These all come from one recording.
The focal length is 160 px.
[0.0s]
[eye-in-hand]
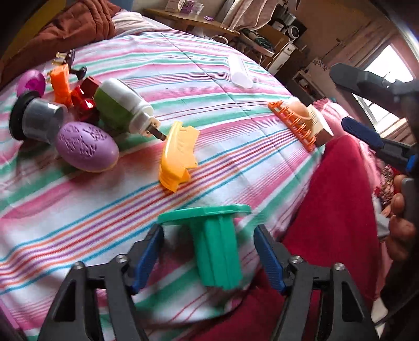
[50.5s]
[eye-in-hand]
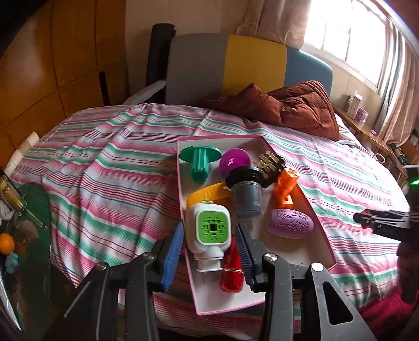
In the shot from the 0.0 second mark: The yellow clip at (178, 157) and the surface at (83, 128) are 9 cm apart.
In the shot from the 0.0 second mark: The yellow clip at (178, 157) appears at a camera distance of 13 cm.
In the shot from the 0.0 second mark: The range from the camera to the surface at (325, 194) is 16 cm.
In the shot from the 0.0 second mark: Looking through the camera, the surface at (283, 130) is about 28 cm away.
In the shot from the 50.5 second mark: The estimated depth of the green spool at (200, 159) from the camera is 25 cm.
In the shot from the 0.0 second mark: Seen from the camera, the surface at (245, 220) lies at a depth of 15 cm.
